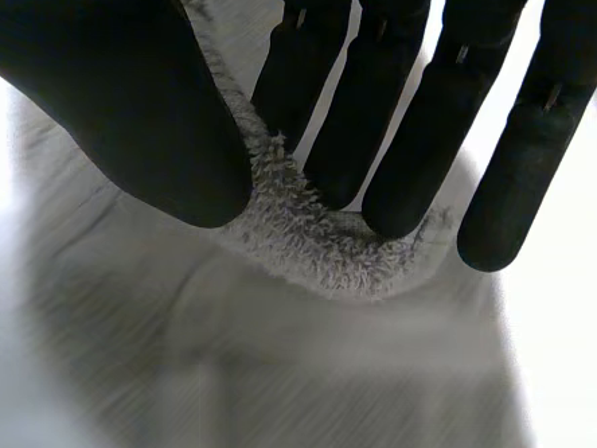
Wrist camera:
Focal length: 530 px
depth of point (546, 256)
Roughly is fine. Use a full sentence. From the lens, point (546, 256) is about 0.41 m away.
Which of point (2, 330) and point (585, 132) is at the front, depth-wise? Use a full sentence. Of point (2, 330) and point (585, 132), the shallower in depth is point (2, 330).
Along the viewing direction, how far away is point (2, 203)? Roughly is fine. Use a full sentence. From where the picture was taken, point (2, 203) is about 0.21 m away.
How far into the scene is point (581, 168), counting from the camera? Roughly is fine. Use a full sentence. The photo places point (581, 168) at a depth of 0.48 m.
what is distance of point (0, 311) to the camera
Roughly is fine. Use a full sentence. The range from the camera to point (0, 311) is 0.20 m.
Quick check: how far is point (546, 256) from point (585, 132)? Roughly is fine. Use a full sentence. A straight line from point (546, 256) to point (585, 132) would be 0.18 m long.
